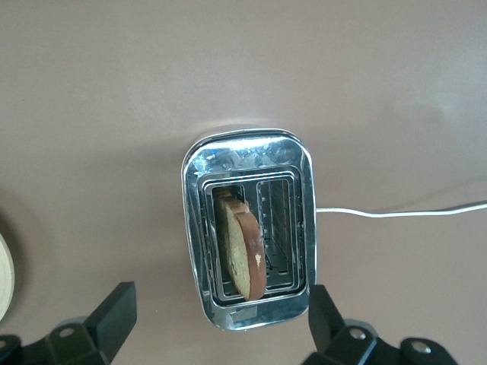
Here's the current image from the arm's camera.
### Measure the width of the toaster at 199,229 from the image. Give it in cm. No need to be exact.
15

